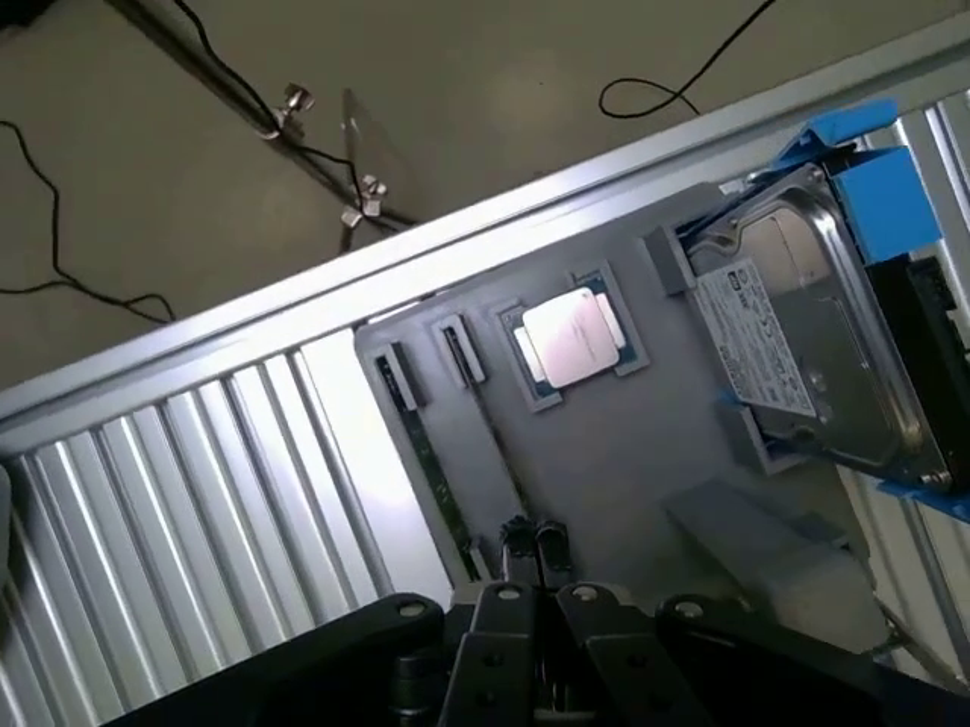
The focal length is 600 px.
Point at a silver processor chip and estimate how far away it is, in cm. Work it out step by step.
Location: (570, 336)
Edges: (525, 357), (615, 318)
Size in pixels = sqrt((615 - 525)^2 + (357 - 318)^2) = 98 px
Physical size: about 4.8 cm
Depth = focal length * physical size / size in pixels = 600 * 4.8 / 98 = 29.4 cm
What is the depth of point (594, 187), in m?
0.314
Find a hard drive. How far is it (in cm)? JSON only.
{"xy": [804, 350], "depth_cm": 19.8}
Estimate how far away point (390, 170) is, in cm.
117.3
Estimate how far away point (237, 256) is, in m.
1.176
